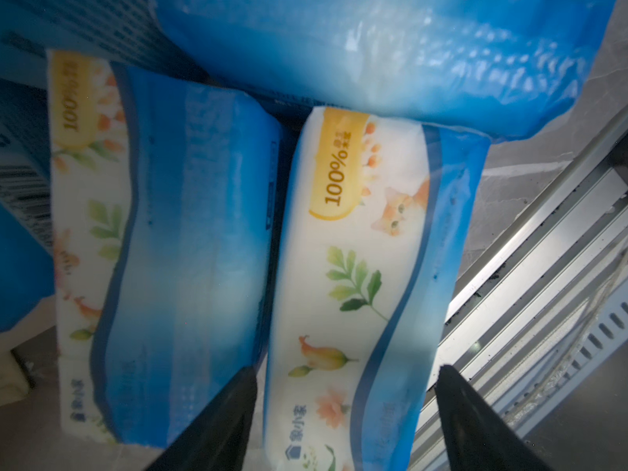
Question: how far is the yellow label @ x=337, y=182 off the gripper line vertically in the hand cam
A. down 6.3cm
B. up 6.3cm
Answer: B

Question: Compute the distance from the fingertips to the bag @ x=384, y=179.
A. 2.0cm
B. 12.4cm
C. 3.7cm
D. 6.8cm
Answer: D

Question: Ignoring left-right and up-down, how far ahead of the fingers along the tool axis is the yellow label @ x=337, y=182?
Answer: 2.1cm.

